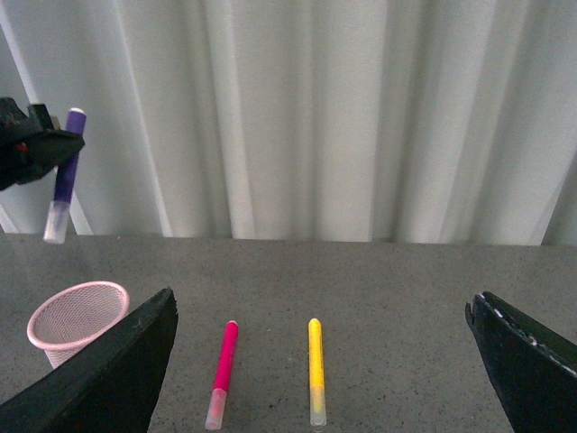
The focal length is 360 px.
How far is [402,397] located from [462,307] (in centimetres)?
17.9

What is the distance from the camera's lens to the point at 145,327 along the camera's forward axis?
8.1 cm

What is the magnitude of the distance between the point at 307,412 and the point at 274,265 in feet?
0.84

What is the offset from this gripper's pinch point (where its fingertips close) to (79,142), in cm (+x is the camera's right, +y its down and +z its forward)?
(-18.7, -8.9, 20.5)

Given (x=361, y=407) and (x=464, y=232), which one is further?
(x=464, y=232)

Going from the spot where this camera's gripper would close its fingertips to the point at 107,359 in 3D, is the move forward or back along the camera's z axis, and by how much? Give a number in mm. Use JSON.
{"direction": "back", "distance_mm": 30}

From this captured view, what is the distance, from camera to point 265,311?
19.25 inches

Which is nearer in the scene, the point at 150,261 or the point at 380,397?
the point at 380,397

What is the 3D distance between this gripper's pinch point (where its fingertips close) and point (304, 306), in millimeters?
409

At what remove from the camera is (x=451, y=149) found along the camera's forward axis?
0.55 metres

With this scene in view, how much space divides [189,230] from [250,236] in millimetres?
116

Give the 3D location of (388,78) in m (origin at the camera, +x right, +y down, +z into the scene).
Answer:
(0.144, -0.207, 0.518)

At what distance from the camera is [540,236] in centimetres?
62.9

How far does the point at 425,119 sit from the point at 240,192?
319 millimetres

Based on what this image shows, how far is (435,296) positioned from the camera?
0.51m

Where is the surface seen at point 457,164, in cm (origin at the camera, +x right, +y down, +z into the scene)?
(26.5, -8.8, 56.1)

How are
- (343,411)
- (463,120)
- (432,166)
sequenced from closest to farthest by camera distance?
(343,411), (463,120), (432,166)

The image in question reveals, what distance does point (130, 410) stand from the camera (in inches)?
3.04

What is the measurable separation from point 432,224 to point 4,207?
0.77 meters

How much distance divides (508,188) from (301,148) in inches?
14.10

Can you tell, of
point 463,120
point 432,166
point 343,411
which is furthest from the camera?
point 432,166

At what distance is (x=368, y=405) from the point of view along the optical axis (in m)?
0.37

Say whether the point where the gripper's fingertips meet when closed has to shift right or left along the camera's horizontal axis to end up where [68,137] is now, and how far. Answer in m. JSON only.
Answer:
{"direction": "left", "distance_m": 0.192}

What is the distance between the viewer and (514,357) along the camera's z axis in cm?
8.2

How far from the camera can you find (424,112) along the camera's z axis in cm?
55.1

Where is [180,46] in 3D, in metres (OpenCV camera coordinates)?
(-0.157, -0.254, 0.518)

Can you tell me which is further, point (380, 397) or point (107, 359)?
point (380, 397)
